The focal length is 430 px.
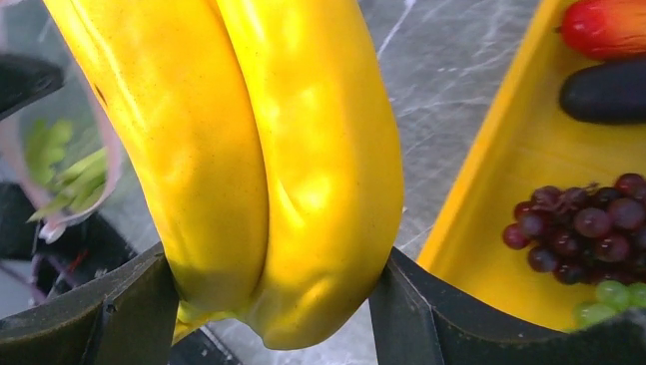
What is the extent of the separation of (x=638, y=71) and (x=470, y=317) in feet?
1.14

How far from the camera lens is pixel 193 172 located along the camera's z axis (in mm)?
98

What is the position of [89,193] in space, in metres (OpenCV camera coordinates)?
(-0.159, 0.008, 0.284)

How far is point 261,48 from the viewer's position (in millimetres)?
91

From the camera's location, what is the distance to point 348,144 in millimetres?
98

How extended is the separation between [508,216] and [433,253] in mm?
89

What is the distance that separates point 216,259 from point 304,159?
0.04 metres

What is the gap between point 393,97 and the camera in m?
0.45

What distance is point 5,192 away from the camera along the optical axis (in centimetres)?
45.8

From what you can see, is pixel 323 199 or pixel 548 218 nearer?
pixel 323 199

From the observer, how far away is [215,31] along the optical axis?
9.4cm

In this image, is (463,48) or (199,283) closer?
(199,283)

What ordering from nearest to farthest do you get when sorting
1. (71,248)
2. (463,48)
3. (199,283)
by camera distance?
(199,283) → (463,48) → (71,248)

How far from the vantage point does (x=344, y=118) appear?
3.80 inches

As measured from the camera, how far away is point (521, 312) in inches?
14.06

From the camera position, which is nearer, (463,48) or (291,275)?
(291,275)

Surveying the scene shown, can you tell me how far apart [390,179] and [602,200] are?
0.27 meters

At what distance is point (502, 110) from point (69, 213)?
0.33 m

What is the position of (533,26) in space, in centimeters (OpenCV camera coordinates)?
(16.5, -12.3, 35.3)

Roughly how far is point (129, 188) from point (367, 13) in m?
0.37

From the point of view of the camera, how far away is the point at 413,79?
44.7 cm

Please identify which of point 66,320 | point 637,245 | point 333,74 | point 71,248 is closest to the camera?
point 66,320

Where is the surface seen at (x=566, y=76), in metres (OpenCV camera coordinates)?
(0.209, -0.091, 0.386)
